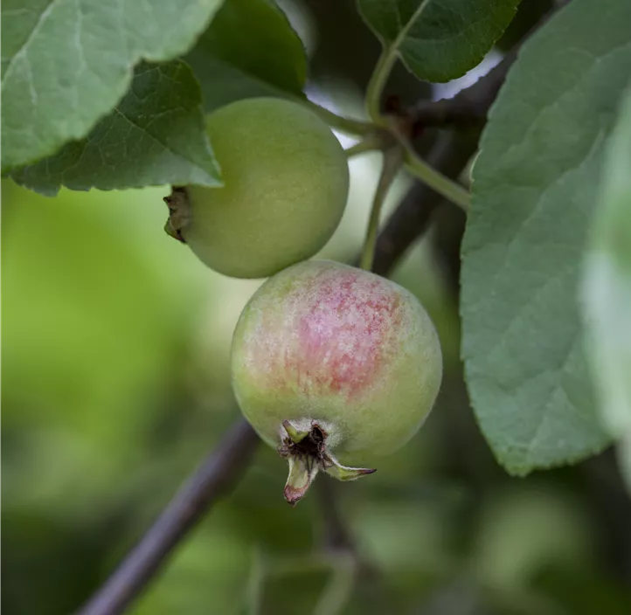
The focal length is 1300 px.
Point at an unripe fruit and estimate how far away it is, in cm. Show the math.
Position in the image: (333, 368)
Edge pixels: (294, 502), (338, 263)
Size in pixels = √((338 − 294)² + (502 − 263)²) = 243 px
Actual size ≈ 3.6 cm
Depth = focal length × actual size ÷ size in pixels = 1300 × 3.6 ÷ 243 = 19.3 cm
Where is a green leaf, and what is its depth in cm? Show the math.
Position in the image: (137, 141)
Edge pixels: (31, 188), (200, 109)
Size in pixels = √((200 − 31)² + (188 − 109)²) = 187 px
Actual size ≈ 2.7 cm
Depth = focal length × actual size ÷ size in pixels = 1300 × 2.7 ÷ 187 = 18.8 cm
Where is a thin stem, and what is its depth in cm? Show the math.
Position in the image: (378, 203)
Edge pixels: (363, 268), (395, 147)
Size in pixels = √((395 − 363)² + (268 − 147)²) = 125 px
Actual size ≈ 2.2 cm
Depth = focal length × actual size ÷ size in pixels = 1300 × 2.2 ÷ 125 = 22.9 cm
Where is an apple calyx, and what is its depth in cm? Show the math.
Position in the image: (310, 459)
Edge pixels: (281, 438), (354, 480)
Size in pixels = √((354 − 281)² + (480 − 438)²) = 84 px
Actual size ≈ 1.3 cm
Depth = focal length × actual size ÷ size in pixels = 1300 × 1.3 ÷ 84 = 20.1 cm
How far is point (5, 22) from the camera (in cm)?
17.5
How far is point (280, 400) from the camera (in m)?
0.194
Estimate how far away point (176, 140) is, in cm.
18.3
